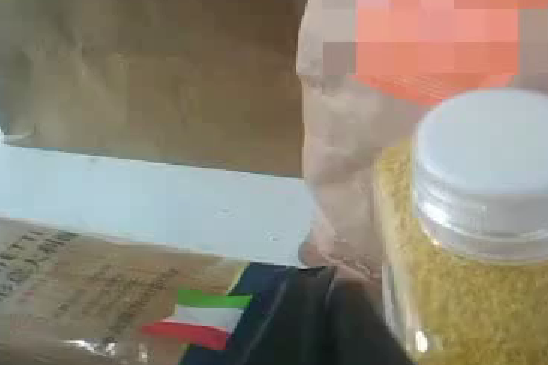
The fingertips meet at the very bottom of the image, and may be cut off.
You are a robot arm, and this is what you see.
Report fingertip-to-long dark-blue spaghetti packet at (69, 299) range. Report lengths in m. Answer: 0.260 meters
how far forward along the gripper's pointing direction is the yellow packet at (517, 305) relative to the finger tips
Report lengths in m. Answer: 0.036 meters
